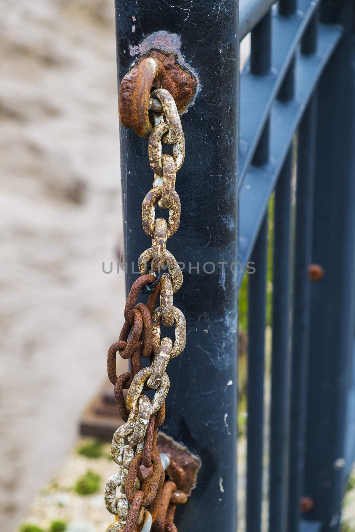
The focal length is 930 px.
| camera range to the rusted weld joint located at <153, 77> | 637 mm |
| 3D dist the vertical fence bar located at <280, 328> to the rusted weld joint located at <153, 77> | 459 mm |
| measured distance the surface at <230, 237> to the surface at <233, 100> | 110 mm |
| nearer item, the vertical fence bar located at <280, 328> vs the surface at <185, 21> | the surface at <185, 21> |
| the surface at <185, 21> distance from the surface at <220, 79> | 52 mm |
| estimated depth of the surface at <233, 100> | 720 mm |
